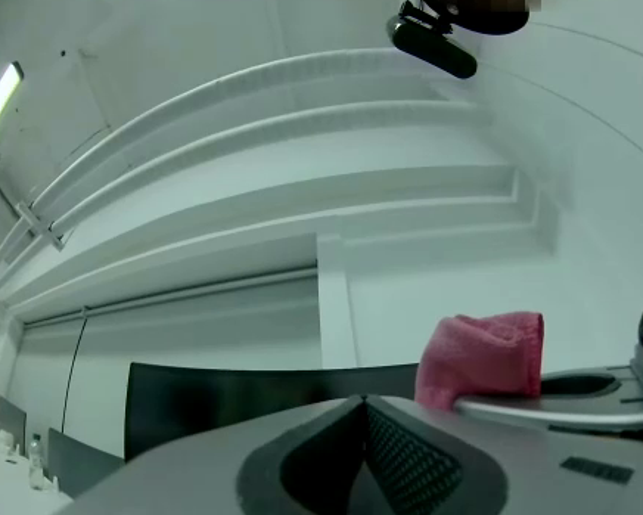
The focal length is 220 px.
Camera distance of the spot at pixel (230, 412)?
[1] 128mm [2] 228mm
2
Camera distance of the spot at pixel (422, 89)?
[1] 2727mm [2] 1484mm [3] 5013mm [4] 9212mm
2
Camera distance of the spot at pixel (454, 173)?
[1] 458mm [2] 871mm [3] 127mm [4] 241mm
2
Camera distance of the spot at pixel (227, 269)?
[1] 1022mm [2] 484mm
1
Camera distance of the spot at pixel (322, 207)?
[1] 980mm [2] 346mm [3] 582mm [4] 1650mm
1
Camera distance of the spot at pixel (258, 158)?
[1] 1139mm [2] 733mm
1
